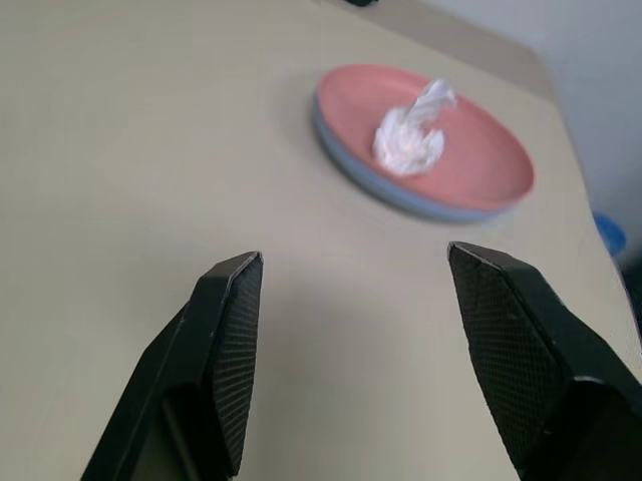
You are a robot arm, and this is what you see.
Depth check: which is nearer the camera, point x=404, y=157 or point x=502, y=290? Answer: point x=502, y=290
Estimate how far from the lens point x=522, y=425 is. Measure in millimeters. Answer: about 67 millimeters
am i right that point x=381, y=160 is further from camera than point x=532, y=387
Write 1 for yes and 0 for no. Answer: 1
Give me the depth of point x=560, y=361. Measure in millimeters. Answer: about 58 millimeters
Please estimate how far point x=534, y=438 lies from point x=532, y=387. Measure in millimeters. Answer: about 8 millimeters
